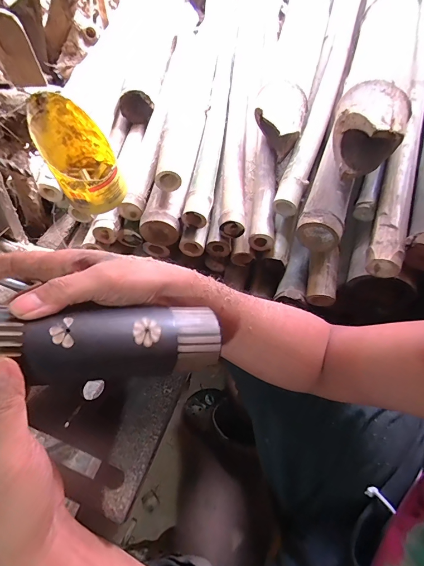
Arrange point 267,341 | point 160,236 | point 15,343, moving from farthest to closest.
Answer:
point 160,236 > point 267,341 > point 15,343

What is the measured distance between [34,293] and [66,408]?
0.420ft

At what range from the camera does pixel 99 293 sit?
23.8 cm

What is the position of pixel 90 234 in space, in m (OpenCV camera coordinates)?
(-0.227, -0.090, 0.606)

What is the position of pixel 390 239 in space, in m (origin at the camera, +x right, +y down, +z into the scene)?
(0.263, -0.064, 0.476)

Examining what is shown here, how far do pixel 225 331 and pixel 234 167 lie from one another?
1.412 feet

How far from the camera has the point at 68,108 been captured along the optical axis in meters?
0.441

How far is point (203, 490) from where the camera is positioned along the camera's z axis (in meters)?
0.890

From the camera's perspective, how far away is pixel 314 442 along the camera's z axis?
1.442 ft

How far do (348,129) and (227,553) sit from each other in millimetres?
892

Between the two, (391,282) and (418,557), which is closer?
(418,557)

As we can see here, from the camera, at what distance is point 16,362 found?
19.9 cm

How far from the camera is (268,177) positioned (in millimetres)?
664

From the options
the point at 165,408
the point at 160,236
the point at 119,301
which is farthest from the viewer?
the point at 160,236

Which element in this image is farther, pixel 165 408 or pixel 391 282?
pixel 391 282

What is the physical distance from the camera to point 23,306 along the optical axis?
210 mm

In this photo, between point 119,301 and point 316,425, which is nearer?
point 119,301

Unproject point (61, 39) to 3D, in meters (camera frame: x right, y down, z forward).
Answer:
(-0.448, -0.724, 0.967)

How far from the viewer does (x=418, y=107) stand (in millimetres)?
596

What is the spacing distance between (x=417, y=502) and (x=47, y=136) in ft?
2.007

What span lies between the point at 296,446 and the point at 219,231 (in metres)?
0.367

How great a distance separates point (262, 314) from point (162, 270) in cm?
12.2

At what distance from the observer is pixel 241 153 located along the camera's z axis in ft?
2.268
